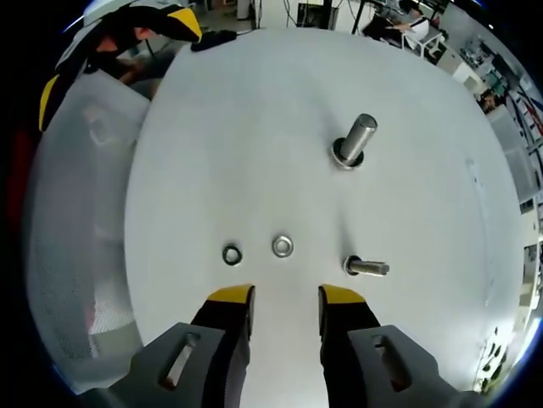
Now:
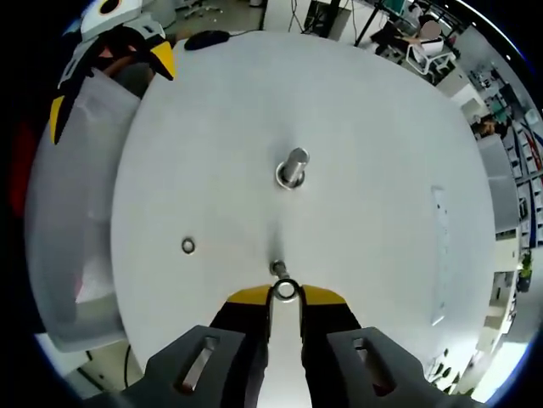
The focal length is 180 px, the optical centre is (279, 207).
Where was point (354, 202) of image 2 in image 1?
[411, 179]
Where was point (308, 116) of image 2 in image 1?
[344, 97]
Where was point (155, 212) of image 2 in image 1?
[181, 217]
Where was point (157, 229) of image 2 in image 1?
[185, 238]
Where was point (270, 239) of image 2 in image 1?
[337, 231]
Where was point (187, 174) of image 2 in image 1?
[219, 166]
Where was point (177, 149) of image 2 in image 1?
[202, 140]
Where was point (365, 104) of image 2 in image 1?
[390, 85]
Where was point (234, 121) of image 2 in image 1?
[267, 105]
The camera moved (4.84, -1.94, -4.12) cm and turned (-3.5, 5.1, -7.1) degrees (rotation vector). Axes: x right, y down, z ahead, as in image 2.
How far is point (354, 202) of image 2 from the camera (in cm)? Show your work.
Match in image 1: (411, 179)
Lens distortion: too large to triangulate
Depth by eye ≈ 23.1 cm
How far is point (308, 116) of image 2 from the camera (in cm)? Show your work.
Match in image 1: (344, 97)
Lens distortion: too large to triangulate
Depth by eye ≈ 25.0 cm
